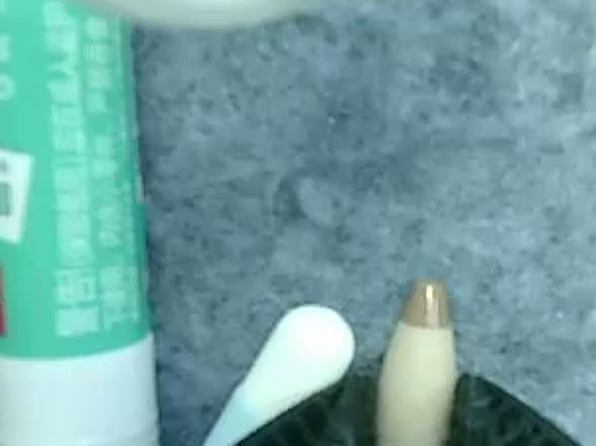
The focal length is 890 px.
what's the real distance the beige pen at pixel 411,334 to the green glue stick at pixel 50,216 1.8 inches
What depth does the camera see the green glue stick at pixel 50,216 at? 4.3 inches
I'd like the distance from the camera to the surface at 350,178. 4.7 inches
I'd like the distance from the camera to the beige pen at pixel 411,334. 4.6 inches
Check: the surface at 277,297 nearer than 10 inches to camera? yes
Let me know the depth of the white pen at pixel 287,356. 4.6 inches
